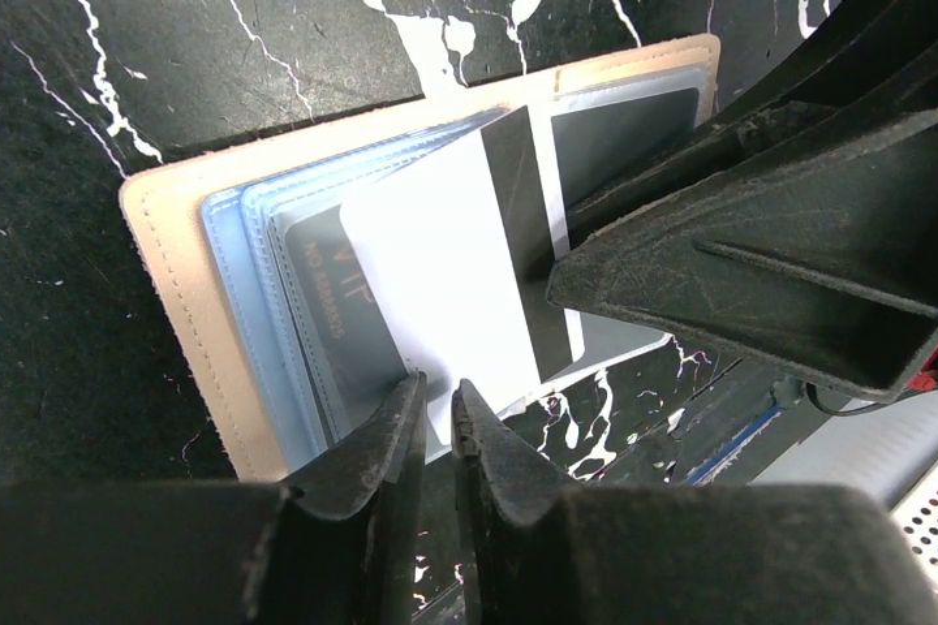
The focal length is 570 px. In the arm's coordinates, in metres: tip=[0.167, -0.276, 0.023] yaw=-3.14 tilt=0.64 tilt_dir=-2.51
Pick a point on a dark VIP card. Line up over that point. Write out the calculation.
Dark VIP card: pixel (362, 361)
Where the gripper would land: (428, 378)
Offset right in the image: about -0.018 m
Offset up in the image: about 0.011 m
Image right, in the arm's axes = (cos(yaw), sin(yaw)) = (cos(-3.14), sin(-3.14)) = (-1.000, -0.002)
Image up, in the arm's axes = (-sin(yaw), cos(yaw)) = (0.002, -1.000)
Move = offset right * image right + offset up * image up = -0.018 * (-1.000, -0.002) + 0.011 * (0.002, -1.000) = (0.018, -0.011) m
Goal = tip + move = (0.167, -0.276) + (0.018, -0.011) = (0.185, -0.287) m
Distance to move = sqrt(0.018^2 + (-0.011)^2) = 0.021 m
Already lined up (within 0.02 m)? 0.021 >= 0.02, so no
